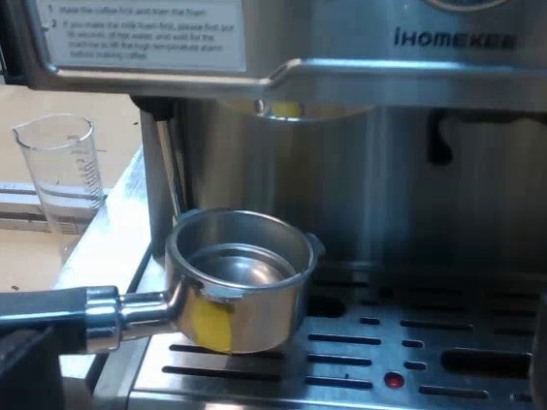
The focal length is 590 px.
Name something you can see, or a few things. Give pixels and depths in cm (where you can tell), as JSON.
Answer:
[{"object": "printed label", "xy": [141, 34], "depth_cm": 20.5}, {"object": "holder", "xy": [241, 278]}, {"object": "measuring glass", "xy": [58, 166]}]

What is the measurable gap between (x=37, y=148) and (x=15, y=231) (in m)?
0.14

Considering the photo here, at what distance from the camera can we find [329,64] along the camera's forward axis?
8.05 inches

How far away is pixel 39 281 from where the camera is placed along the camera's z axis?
469mm

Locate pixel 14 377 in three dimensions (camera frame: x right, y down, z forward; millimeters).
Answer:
(-36, 24, 82)

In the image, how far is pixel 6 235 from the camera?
0.52 m

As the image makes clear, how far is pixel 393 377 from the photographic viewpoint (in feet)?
1.05

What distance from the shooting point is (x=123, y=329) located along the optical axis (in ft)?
0.81

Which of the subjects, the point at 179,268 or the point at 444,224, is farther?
the point at 444,224

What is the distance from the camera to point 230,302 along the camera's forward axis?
9.20 inches

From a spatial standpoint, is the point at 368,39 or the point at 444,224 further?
the point at 444,224

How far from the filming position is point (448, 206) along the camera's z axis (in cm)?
36.5

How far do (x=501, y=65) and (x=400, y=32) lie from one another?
1.42 inches

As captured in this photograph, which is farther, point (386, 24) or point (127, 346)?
point (127, 346)

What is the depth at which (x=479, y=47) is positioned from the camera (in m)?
0.20

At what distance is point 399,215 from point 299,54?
0.629ft

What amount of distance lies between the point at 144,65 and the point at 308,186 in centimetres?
17.4

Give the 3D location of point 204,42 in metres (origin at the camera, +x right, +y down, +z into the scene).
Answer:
(-0.024, -0.055, 0.204)
